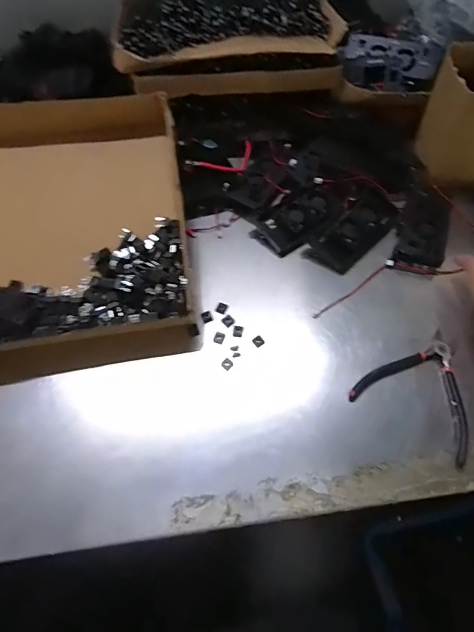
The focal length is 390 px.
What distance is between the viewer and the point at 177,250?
50.7 centimetres

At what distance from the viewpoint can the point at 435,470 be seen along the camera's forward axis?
0.39 meters

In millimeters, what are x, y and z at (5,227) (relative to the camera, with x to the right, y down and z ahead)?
(-388, -151, 685)

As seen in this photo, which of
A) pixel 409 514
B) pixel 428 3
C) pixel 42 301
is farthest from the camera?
pixel 409 514

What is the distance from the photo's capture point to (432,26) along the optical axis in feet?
1.91

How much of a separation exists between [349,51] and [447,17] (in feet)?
0.51

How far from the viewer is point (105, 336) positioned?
45.6 centimetres

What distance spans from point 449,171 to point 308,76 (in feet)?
0.86

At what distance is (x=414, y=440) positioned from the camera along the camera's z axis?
409mm

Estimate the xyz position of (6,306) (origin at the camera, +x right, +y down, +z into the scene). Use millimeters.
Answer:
(-277, -13, 495)

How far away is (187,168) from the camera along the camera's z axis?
597mm

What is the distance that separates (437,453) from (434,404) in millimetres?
52

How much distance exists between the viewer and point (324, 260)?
0.53 metres

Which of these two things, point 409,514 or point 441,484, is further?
point 409,514

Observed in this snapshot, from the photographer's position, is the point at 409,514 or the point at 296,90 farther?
the point at 409,514

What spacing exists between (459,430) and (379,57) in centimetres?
57.2

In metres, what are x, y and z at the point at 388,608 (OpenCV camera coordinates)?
(0.272, 0.518, 0.688)

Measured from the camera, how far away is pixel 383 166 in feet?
1.80

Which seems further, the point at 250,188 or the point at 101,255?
the point at 250,188

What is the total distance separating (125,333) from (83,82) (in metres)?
0.51

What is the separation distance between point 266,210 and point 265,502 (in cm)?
37.7

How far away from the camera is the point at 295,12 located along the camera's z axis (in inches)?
21.08

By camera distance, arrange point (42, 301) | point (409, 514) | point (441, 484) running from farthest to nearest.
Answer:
point (409, 514) → point (42, 301) → point (441, 484)
